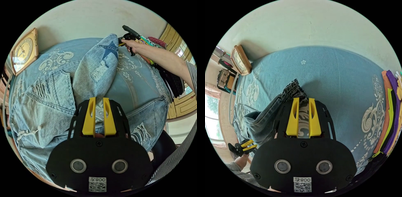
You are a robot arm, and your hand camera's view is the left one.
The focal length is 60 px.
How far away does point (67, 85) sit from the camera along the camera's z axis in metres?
0.200

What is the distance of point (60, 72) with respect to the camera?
222mm

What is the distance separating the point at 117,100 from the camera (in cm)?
22.6

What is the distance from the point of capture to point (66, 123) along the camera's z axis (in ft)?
0.516

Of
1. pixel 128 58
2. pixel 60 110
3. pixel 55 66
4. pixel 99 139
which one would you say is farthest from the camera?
pixel 128 58

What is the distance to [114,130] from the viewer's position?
64mm

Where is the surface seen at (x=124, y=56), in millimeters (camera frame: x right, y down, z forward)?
(217, -372, 378)

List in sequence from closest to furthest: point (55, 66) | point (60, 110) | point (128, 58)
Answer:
point (60, 110) < point (55, 66) < point (128, 58)

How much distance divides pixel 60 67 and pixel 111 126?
356 mm

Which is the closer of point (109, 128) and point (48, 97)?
point (109, 128)

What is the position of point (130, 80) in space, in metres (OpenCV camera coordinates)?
(0.170, -0.112, 0.280)

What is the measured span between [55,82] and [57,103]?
0.098 metres

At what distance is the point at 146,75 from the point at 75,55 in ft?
1.807

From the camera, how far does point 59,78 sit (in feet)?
0.689

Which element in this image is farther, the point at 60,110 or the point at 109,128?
the point at 60,110

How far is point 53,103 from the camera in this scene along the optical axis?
0.570ft

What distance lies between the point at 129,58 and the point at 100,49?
1.076 ft

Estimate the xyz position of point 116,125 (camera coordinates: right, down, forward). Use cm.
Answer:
(2.3, 3.3, 7.0)

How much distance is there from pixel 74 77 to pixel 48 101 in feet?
0.480

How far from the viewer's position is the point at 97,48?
224 millimetres

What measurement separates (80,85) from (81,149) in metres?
0.201

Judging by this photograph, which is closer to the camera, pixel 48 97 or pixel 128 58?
pixel 48 97

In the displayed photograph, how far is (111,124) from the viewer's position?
7.1 centimetres
